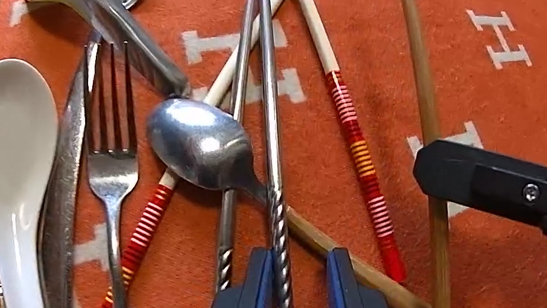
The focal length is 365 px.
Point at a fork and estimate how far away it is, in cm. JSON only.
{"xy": [112, 159], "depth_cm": 12.4}
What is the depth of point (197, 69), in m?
0.14
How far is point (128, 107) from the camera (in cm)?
13.1
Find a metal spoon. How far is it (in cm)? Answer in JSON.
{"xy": [201, 143], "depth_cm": 11.8}
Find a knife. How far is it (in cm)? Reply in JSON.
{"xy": [68, 182], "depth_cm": 11.6}
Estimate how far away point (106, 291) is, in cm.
11.2
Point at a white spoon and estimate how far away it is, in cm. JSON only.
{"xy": [6, 146], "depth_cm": 10.3}
